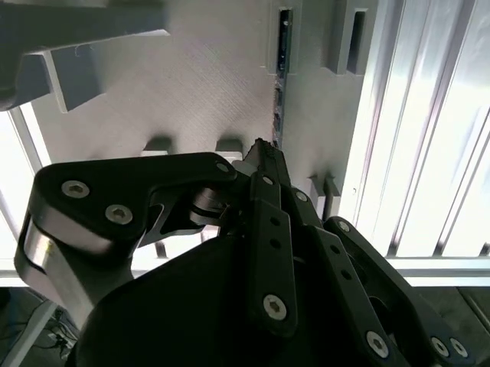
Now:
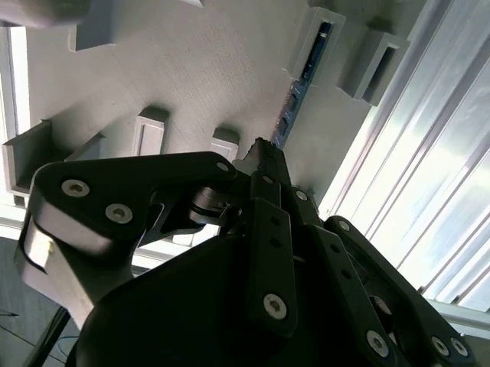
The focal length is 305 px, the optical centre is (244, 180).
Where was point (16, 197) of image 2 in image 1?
hidden
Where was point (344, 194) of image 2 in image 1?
[366, 171]
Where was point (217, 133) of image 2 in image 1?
[219, 145]
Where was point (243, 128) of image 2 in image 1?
[244, 135]
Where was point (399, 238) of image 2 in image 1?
[441, 199]
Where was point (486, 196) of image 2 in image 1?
out of view
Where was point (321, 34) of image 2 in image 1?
[283, 22]
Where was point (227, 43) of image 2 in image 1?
[202, 59]
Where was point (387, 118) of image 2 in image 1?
[387, 79]
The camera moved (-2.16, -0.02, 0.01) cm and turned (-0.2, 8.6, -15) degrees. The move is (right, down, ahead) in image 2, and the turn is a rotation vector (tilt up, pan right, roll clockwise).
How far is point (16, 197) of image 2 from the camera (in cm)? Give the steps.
In image 1: hidden, so can't triangulate
Depth ≈ 23.8 cm
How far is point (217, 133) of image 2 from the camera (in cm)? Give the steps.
In image 1: (219, 145)
Lens distortion: small
With the camera's turn undone = (219, 145) rotated by (0.2, -8.6, 15) degrees = (183, 132)
Parallax in x = 183 − 217 = -34 px
Pixels from centre = 183 − 244 = -61 px
Depth = (focal length × move right − pixels from centre × move ahead) ÷ parallax = (305 × (-2.16) − (-61) × 0.01) ÷ (-34) = (-658.8 − (-0.61)) ÷ (-34) = -658.19 ÷ (-34) = 19.4 cm
